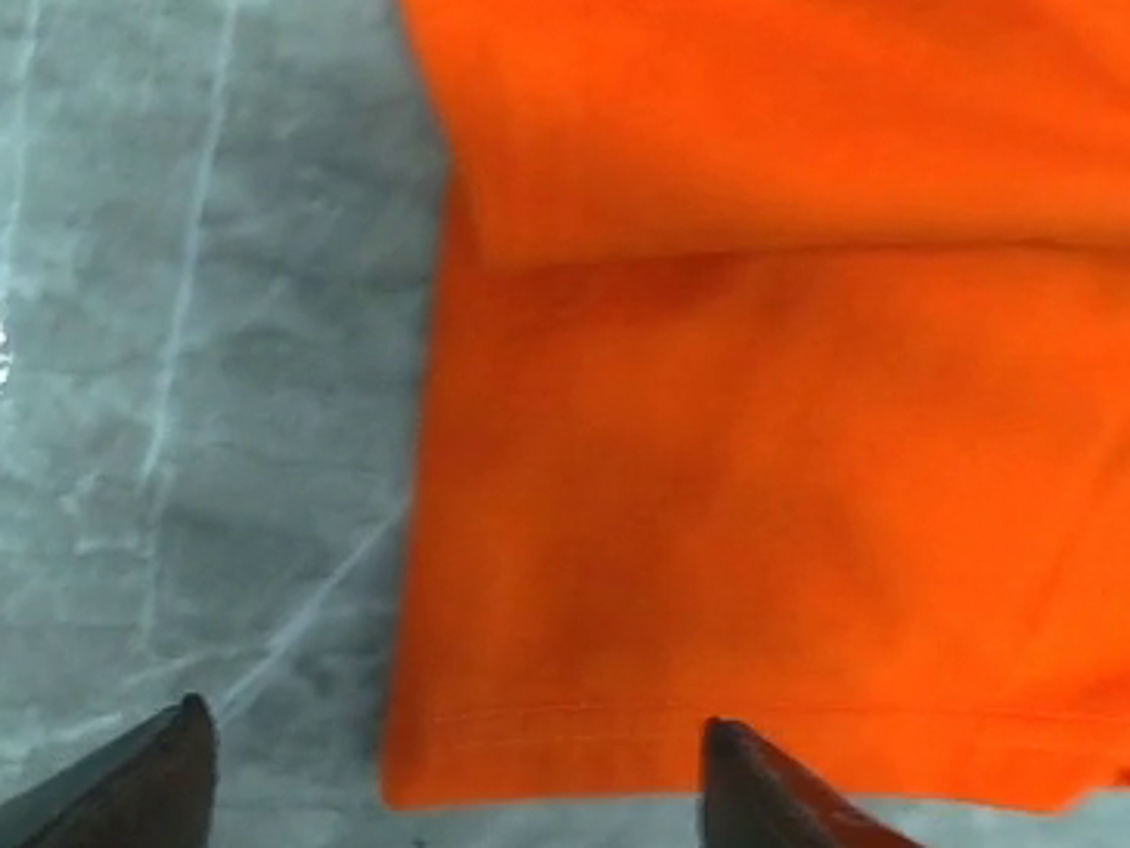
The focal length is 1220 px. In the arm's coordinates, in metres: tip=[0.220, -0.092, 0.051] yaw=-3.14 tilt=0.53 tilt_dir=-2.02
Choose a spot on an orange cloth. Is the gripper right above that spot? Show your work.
Orange cloth: at (973, 278)
Where the gripper would land: (394, 600)
Error right in the image ≈ 0.090 m
Error up in the image ≈ 0.048 m
Image right, in the arm's axes = (cos(yaw), sin(yaw)) = (cos(-3.14), sin(-3.14)) = (-1.000, -0.002)
Image up, in the arm's axes = (-sin(yaw), cos(yaw)) = (0.002, -1.000)
Move = error right × image right + error up × image up = 0.090 × (-1.000, -0.002) + 0.048 × (0.002, -1.000) = (-0.090, -0.048) m
Target = tip + move = (0.220, -0.092) + (-0.090, -0.048) = (0.130, -0.140) m
Distance to move = √((-0.090)² + (-0.048)²) = 0.102 m
Lined up (within 0.02 m)? 0.102 ≥ 0.02, so no
